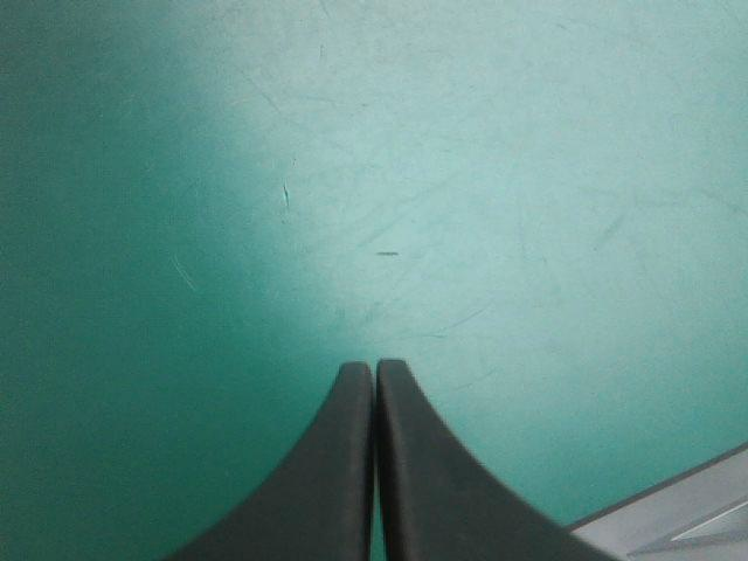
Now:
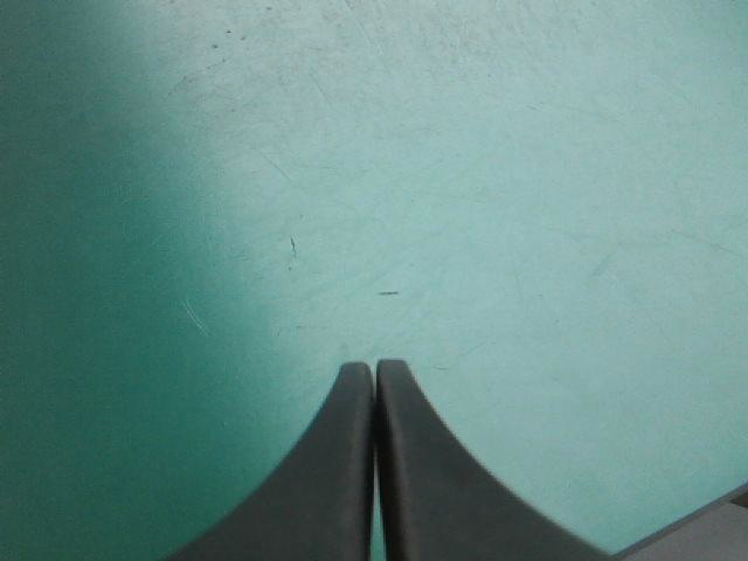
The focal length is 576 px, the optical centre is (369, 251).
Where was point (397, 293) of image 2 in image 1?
[397, 253]
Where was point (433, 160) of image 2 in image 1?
[443, 93]
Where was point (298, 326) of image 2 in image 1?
[292, 287]
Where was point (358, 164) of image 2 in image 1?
[358, 95]
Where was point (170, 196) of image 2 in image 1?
[146, 131]
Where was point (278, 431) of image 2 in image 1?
[273, 396]
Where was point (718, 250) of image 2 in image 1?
[737, 212]
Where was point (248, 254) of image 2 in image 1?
[237, 204]
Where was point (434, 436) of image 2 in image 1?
on the gripper
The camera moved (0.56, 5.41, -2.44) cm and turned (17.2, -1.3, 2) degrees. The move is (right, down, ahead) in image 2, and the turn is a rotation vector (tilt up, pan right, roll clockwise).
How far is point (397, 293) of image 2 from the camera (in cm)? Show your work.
Same point in image 1: (397, 253)
Lens distortion: small
Without the rotation = (397, 253) rotated by (-17.2, 1.3, -2) degrees = (415, 430)
Disparity in y = 430 - 293 = 137 px
Pixels from centre = 430 - 251 = 179 px
Depth = (focal length * move down - pixels from centre * move ahead) / disparity = (576 * 5.41 - 179 * (-2.44)) / 137 = (3116.16 - (-436.76)) / 137 = 3552.92 / 137 = 25.9 cm
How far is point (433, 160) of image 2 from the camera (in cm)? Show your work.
Same point in image 1: (443, 93)
Lens distortion: small
Without the rotation = (443, 93) rotated by (-17.2, 1.3, -2) degrees = (451, 267)
Disparity in y = 267 - 160 = 107 px
Pixels from centre = 267 - 251 = 16 px
Depth = (focal length * move down - pixels from centre * move ahead) / disparity = (576 * 5.41 - 16 * (-2.44)) / 107 = (3116.16 - (-39.04)) / 107 = 3155.2 / 107 = 29.5 cm
